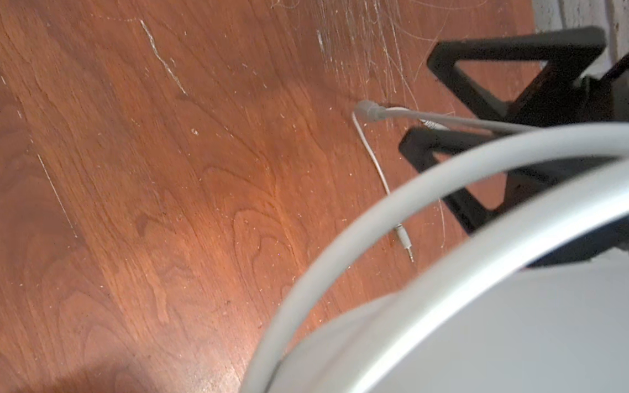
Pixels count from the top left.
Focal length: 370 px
- depth reading for the spot at pixel (371, 184): 38.5 cm
- the spot at pixel (392, 85) distance from viewpoint: 40.5 cm
- the spot at pixel (181, 203) depth value: 26.5 cm
- more distant of the spot at pixel (227, 32) / the spot at pixel (404, 118): The spot at pixel (404, 118)
- depth to the spot at pixel (272, 16): 32.1 cm
- viewer distance to the spot at pixel (36, 288): 20.3 cm
- est. distance the spot at pixel (371, 184) to the spot at pixel (272, 16): 16.8 cm
